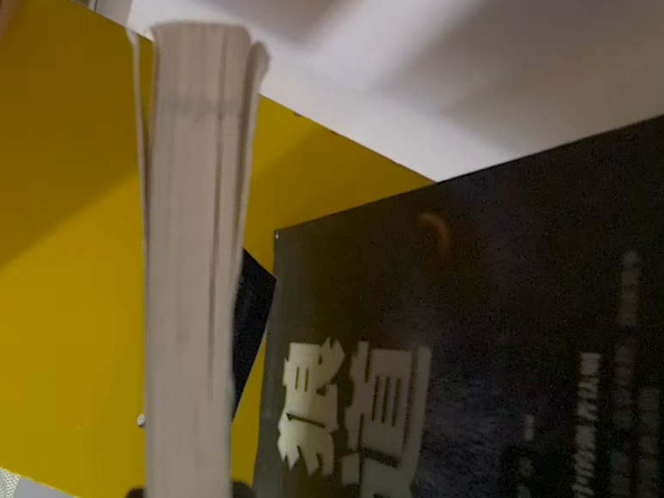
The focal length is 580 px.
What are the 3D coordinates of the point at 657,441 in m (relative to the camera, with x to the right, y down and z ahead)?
(0.058, 0.032, 0.131)

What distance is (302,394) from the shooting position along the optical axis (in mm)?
252

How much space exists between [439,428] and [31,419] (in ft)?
0.549

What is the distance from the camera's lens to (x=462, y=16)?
281 millimetres

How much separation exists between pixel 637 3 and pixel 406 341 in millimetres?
162

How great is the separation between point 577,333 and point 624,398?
1.7 centimetres

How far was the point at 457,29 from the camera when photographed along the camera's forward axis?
0.289 meters

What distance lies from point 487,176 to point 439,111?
0.177 m

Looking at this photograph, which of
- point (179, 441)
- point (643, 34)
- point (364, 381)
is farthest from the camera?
point (643, 34)

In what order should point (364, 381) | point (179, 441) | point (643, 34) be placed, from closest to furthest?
point (179, 441) → point (364, 381) → point (643, 34)

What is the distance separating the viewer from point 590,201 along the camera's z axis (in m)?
0.157

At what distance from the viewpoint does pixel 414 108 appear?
0.359 m

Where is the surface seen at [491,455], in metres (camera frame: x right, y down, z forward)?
(0.036, 0.047, 0.163)

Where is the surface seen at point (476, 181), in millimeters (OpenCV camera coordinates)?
(41, -20, 192)

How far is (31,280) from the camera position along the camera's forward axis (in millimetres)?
240

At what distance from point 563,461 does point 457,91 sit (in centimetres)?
22.7

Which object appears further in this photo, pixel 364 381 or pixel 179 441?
pixel 364 381

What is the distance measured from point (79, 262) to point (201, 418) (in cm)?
20.8

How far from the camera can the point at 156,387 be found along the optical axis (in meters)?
0.068

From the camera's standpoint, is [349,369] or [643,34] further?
[643,34]

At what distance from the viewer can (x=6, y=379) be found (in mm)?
231

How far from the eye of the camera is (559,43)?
0.938 feet
